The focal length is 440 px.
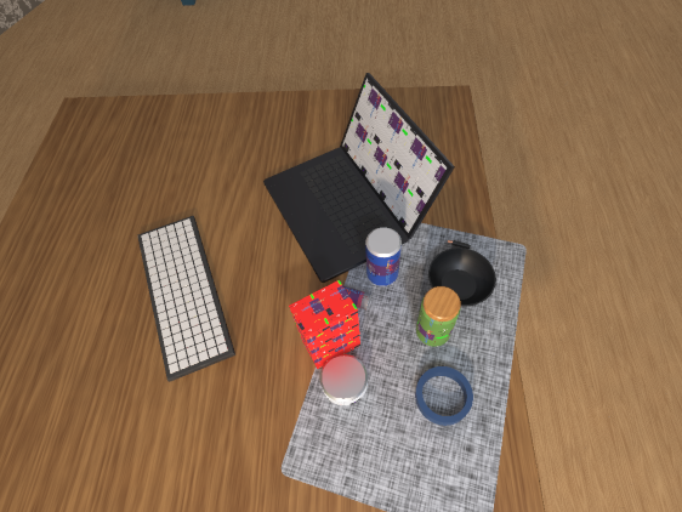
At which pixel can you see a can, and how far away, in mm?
(382, 256), 801 mm

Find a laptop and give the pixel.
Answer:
(361,185)

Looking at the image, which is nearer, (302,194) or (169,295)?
(169,295)

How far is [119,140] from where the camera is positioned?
46.28 inches

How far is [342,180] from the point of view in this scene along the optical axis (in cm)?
104.0

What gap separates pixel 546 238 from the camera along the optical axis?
6.106 ft

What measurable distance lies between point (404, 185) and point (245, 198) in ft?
1.243

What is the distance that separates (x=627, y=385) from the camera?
60.26 inches

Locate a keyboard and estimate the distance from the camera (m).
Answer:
[183,299], 0.899 m

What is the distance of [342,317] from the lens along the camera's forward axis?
692mm

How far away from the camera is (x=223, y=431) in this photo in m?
0.773

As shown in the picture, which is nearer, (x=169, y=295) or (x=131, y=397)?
(x=131, y=397)

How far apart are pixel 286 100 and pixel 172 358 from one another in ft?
2.465

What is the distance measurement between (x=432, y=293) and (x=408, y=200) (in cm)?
25.3

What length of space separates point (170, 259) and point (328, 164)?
423mm

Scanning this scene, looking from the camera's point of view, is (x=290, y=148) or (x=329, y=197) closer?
(x=329, y=197)

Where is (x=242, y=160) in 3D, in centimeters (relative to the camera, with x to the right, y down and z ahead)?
(-24.8, -23.9, 111.0)

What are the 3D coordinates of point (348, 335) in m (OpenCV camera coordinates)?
(0.014, 0.138, 0.766)

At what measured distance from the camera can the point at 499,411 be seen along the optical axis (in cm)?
76.1

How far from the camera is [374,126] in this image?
0.971m
